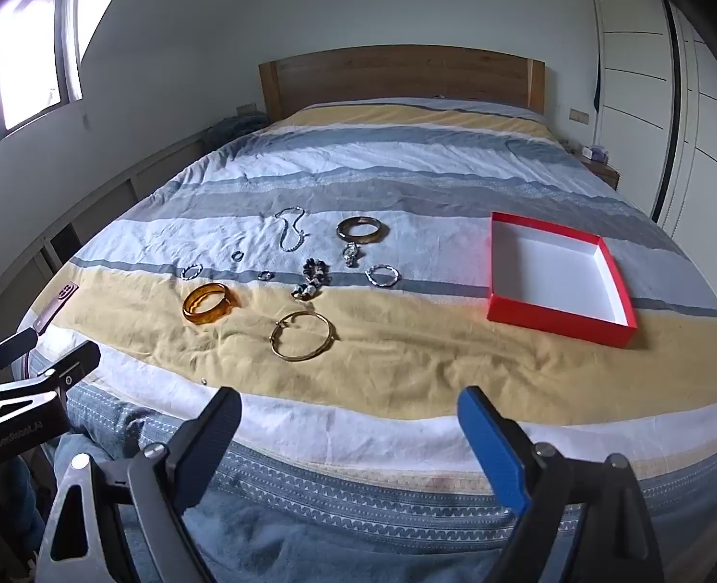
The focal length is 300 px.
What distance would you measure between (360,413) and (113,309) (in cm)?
44.4

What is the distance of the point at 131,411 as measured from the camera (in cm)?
22.9

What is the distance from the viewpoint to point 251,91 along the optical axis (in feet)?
5.438

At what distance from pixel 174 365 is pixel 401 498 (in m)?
0.286

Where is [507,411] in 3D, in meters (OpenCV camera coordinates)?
(0.137, 0.107, 0.228)

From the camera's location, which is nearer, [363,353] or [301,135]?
[363,353]

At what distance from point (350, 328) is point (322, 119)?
140.3 cm

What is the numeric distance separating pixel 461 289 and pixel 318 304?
0.583 feet

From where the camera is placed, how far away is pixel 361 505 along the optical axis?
0.578 feet

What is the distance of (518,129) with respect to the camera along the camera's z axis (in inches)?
45.50

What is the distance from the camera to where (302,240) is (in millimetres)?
464

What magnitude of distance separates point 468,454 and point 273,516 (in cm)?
16.1

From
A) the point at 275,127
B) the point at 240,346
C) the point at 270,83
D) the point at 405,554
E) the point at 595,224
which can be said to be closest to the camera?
the point at 405,554

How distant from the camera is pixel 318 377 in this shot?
0.898 ft

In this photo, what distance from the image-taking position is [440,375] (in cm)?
26.4

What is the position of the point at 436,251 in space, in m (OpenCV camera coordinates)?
(0.115, -0.059, 0.420)

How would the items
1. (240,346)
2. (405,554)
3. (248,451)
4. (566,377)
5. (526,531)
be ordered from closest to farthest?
(526,531) < (405,554) < (248,451) < (566,377) < (240,346)

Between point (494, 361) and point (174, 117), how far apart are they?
209.3cm

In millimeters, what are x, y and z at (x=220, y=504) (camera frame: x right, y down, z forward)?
(-111, 170, 171)

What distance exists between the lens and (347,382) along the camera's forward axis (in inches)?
10.53

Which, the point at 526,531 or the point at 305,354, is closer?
the point at 526,531

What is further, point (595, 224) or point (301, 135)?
point (301, 135)

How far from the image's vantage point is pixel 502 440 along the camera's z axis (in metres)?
0.071
